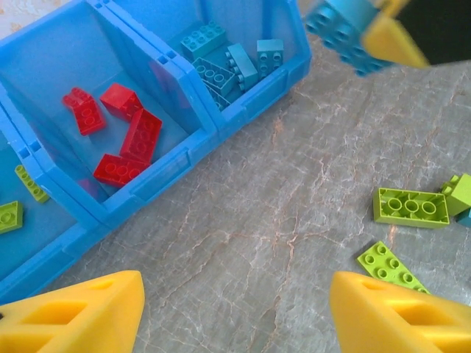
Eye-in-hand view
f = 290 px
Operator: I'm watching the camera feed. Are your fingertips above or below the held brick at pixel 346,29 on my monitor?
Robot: below
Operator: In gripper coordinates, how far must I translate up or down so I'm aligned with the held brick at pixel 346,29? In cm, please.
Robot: up by 7.7
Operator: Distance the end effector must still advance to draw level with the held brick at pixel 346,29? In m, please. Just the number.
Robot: 0.129
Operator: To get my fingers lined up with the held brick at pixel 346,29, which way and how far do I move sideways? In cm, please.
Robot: right by 6.7
